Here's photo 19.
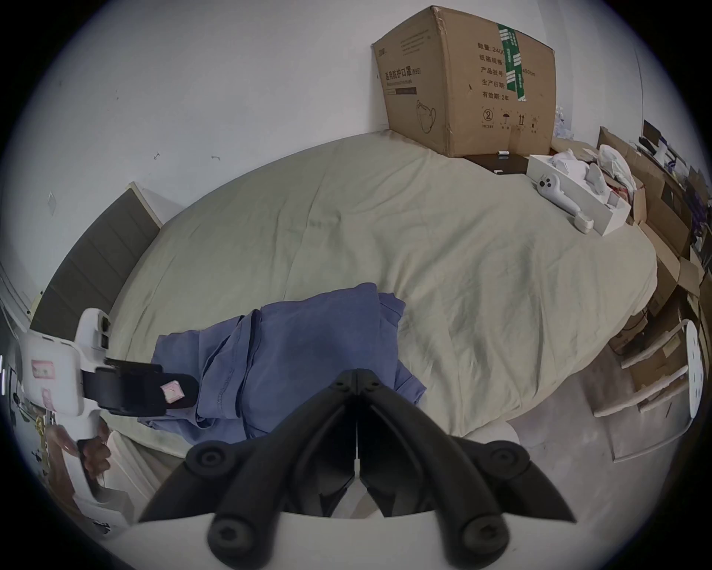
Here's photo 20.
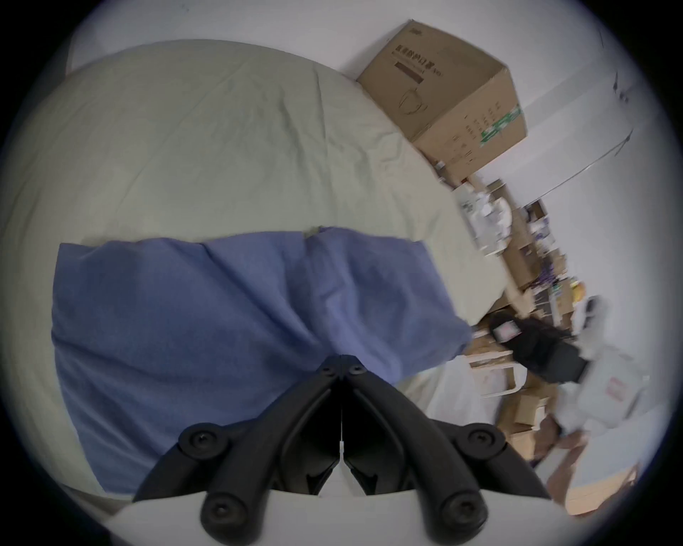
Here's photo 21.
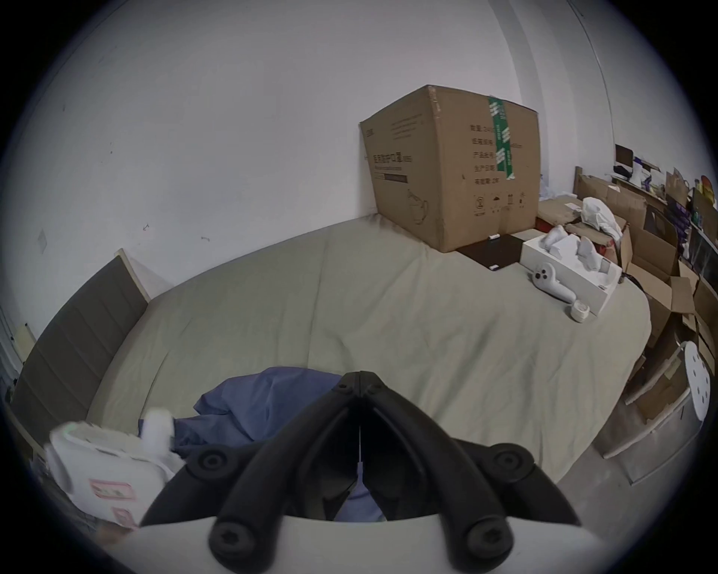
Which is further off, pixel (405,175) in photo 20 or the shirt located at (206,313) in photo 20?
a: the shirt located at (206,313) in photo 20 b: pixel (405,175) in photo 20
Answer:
b
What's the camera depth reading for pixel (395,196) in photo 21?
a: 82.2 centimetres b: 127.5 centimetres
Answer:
a
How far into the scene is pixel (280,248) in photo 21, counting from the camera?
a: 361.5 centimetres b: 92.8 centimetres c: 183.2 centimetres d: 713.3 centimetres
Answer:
b
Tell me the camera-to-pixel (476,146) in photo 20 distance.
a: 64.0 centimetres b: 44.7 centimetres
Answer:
a
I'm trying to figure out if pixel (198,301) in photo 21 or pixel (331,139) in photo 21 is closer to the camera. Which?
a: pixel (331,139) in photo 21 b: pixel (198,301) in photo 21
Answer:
b
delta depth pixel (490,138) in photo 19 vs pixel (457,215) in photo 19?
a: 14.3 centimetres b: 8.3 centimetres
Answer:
a
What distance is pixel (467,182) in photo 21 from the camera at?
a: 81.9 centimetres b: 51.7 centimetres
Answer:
b
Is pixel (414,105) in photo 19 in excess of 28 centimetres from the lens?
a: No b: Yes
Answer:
b
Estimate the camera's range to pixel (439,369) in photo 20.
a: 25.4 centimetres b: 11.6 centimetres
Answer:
a
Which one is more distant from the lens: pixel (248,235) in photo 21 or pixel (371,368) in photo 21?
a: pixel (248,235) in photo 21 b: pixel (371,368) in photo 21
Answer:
a
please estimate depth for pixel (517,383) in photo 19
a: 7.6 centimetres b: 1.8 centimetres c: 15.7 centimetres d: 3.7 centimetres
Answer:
c
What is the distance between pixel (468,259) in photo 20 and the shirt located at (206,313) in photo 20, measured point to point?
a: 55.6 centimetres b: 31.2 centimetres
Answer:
a
